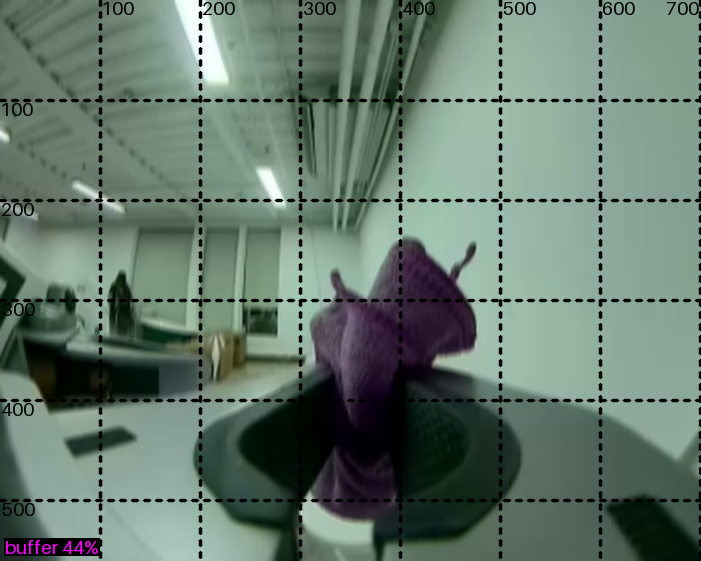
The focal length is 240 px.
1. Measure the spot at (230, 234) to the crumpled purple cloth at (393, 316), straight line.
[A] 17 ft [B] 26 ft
[A] 17 ft
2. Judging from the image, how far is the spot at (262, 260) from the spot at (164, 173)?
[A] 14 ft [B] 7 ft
[B] 7 ft
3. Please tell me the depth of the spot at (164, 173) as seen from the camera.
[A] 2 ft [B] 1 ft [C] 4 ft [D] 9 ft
[D] 9 ft
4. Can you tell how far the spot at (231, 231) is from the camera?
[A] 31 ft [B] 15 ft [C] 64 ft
[B] 15 ft
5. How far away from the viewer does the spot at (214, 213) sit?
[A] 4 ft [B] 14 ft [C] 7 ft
[B] 14 ft
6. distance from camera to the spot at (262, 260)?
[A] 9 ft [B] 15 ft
[B] 15 ft
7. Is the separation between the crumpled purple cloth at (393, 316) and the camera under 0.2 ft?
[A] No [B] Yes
[A] No
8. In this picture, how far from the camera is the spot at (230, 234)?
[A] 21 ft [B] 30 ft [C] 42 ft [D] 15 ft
[D] 15 ft
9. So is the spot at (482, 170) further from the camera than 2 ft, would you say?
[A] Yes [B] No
[A] Yes
